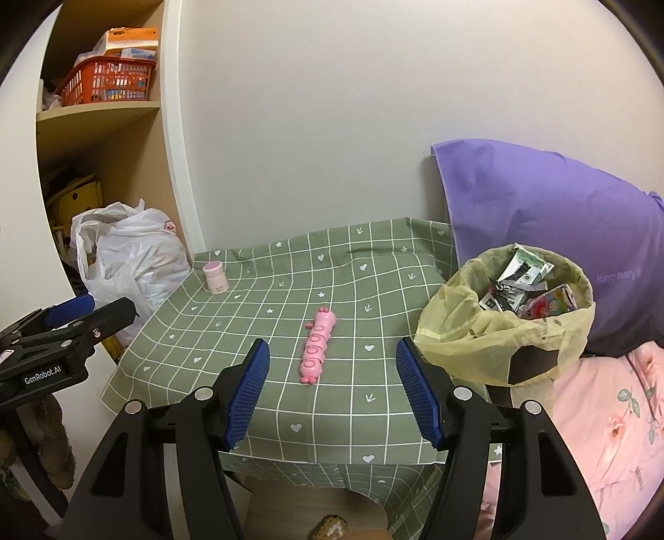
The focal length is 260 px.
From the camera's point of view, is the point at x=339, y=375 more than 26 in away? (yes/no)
No.
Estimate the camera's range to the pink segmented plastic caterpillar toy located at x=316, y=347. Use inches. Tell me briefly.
Depth: 14.5 in.
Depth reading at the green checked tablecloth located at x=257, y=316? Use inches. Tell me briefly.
Somewhere near 19.0 in.
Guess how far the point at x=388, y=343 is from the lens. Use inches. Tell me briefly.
Looks like 15.6 in.
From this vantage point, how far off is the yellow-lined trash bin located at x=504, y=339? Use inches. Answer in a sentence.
I'd say 8.8 in.
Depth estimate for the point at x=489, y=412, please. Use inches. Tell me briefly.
Depth: 2.5 in.
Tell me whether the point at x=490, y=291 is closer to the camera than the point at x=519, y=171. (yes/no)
Yes.
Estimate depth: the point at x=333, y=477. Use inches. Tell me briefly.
16.9 in from the camera.
